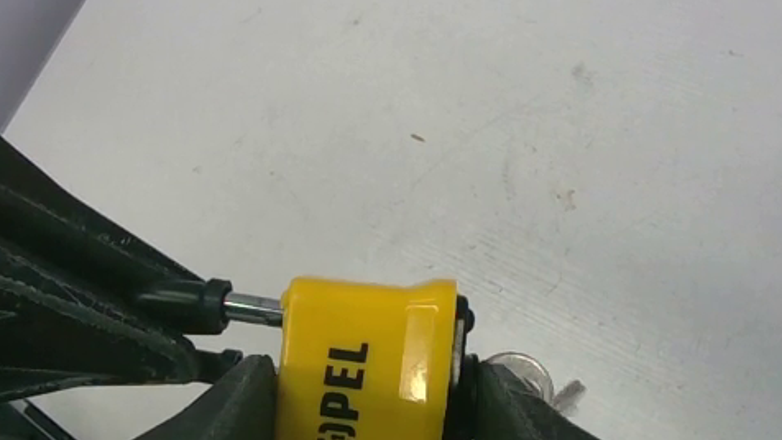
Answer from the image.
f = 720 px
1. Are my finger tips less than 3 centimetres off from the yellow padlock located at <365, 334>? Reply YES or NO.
YES
